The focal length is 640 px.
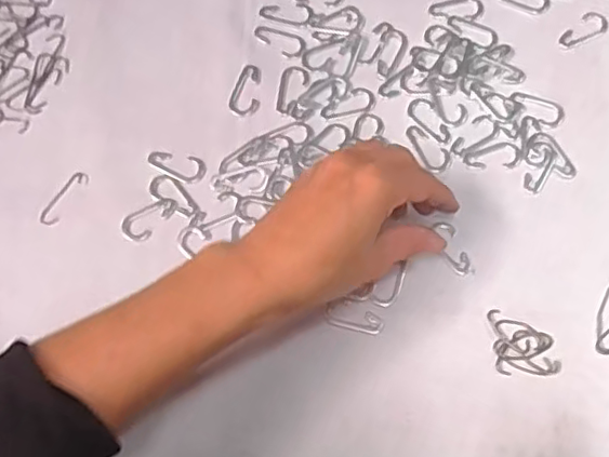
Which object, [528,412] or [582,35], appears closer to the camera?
[528,412]

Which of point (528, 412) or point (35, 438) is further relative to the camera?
point (528, 412)

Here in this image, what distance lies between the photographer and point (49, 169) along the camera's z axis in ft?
1.422

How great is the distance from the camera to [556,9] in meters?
0.447

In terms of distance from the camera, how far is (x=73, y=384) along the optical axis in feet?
0.895

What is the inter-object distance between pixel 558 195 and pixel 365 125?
132 mm

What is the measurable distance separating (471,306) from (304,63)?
7.80 inches

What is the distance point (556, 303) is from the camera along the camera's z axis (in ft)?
1.216

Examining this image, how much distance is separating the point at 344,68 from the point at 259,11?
0.238ft

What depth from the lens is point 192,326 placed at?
29.3 cm

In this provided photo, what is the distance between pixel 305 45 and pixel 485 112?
129 millimetres

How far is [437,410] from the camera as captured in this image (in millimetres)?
351

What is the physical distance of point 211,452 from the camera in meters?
0.353

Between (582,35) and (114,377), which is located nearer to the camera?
(114,377)

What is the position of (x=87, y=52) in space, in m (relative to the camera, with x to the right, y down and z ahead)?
(-0.143, -0.113, 0.469)

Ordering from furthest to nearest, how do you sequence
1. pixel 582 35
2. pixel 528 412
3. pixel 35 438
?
pixel 582 35 > pixel 528 412 > pixel 35 438

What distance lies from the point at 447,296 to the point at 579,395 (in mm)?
97

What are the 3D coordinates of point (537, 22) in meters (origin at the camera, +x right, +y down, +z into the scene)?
(0.160, -0.137, 0.446)

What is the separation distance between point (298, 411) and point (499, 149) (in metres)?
0.210

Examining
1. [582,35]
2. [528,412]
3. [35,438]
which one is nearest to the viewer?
[35,438]

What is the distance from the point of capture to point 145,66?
0.460 metres

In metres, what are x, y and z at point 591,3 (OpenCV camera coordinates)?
(0.198, -0.150, 0.447)

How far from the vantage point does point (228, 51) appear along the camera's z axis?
17.91 inches
